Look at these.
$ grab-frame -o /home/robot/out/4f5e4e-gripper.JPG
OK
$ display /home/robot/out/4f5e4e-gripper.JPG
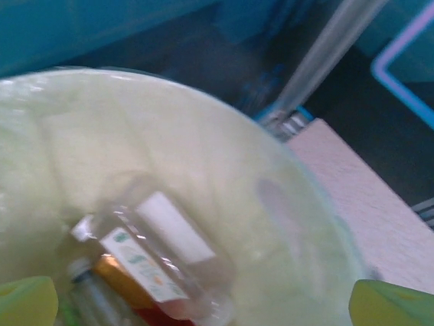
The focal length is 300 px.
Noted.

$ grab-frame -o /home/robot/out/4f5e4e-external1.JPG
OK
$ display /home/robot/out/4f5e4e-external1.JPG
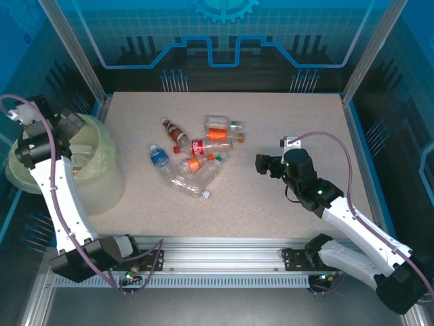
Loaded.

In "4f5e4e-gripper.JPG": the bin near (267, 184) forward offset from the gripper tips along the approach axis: 0.124 metres.
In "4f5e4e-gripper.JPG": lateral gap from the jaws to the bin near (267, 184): Right by 0.046 metres.
